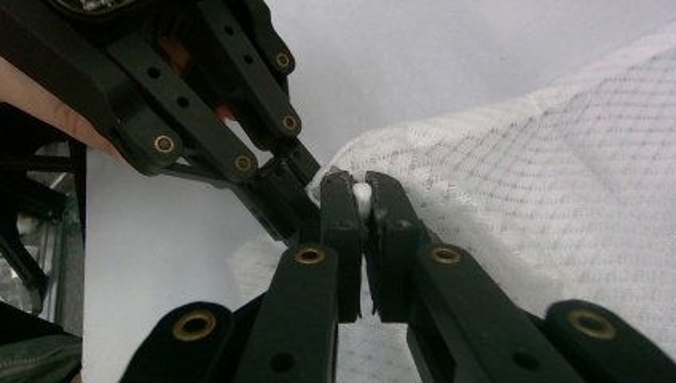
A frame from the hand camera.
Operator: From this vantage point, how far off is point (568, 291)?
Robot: roughly 0.120 m
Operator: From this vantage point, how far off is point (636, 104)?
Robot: roughly 0.144 m
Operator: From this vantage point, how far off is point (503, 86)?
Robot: roughly 0.171 m
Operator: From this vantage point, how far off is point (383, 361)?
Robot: roughly 0.128 m
